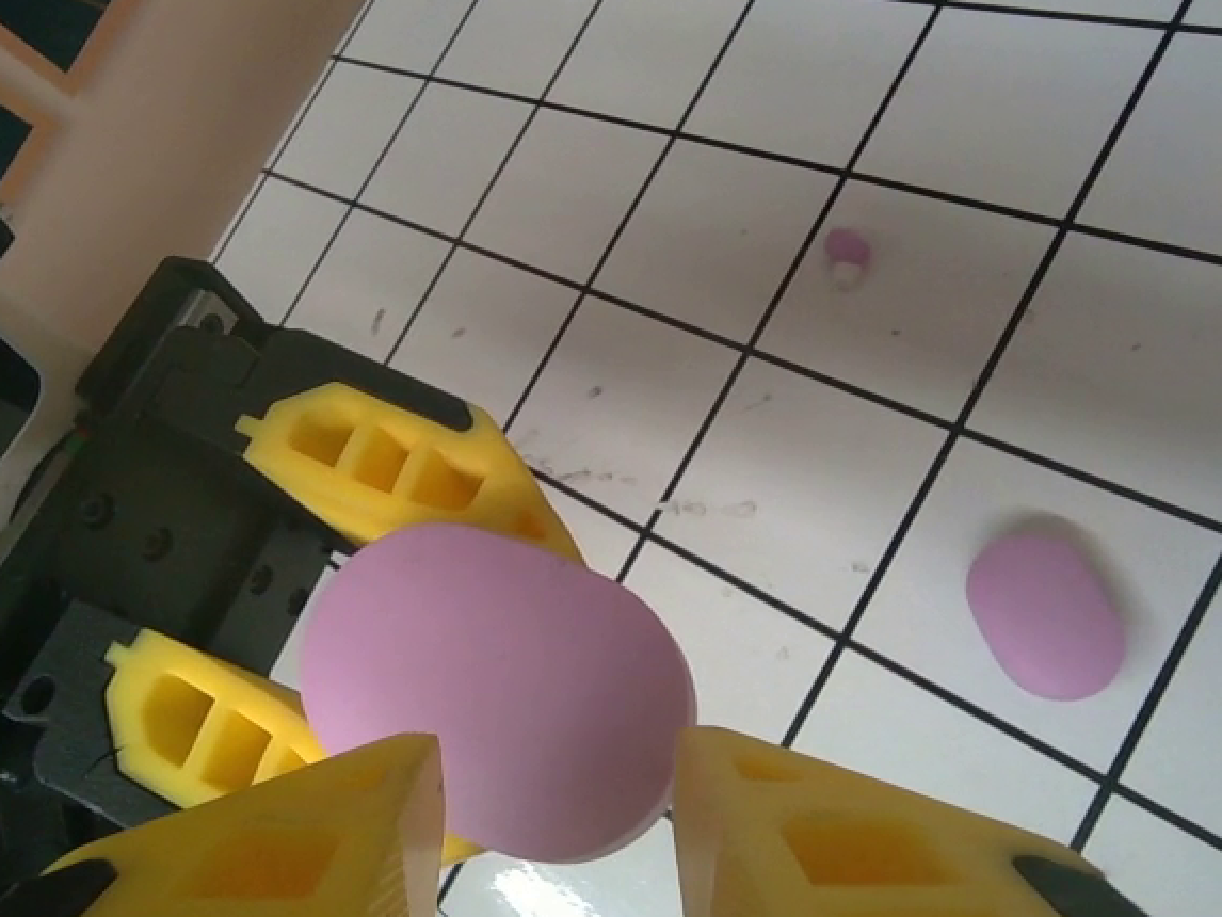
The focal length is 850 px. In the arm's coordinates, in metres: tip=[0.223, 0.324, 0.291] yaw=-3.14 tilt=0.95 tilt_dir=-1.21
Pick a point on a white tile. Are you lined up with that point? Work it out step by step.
White tile: pixel (798, 487)
Going straight down, the gripper lands at: (616, 779)
Gap right in the image ≈ -0.011 m, ignoring height (the point only appears right of the landing spot because of the viewpoint)
Gap up in the image ≈ 0.130 m
Image right, in the arm's axes = (cos(yaw), sin(yaw)) = (cos(-3.14), sin(-3.14)) = (-1.000, -0.002)
Image up, in the arm's axes = (-sin(yaw), cos(yaw)) = (0.002, -1.000)
Move = gap right × image right + gap up × image up = -0.011 × (-1.000, -0.002) + 0.130 × (0.002, -1.000) = (0.011, -0.130) m
Target = tip + move = (0.223, 0.324) + (0.011, -0.130) = (0.234, 0.194) m
Distance to move = √(0.011² + (-0.130)²) = 0.130 m
Lined up (within 0.02 m)? 0.130 ≥ 0.02, so no
